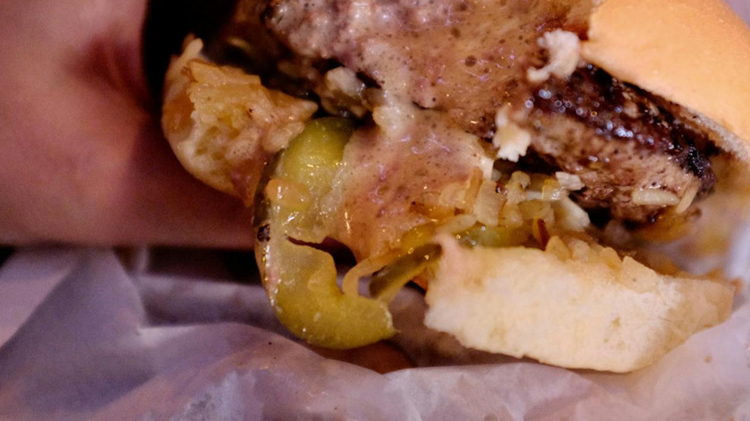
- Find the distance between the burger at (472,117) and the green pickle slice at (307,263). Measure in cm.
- 4 cm.
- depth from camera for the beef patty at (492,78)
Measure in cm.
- 16 cm.
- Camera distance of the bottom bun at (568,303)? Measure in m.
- 0.15 m.
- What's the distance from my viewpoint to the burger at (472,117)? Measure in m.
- 0.16 m.
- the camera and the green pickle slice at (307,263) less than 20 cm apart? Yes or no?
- Yes.
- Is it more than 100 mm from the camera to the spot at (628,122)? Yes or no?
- Yes.
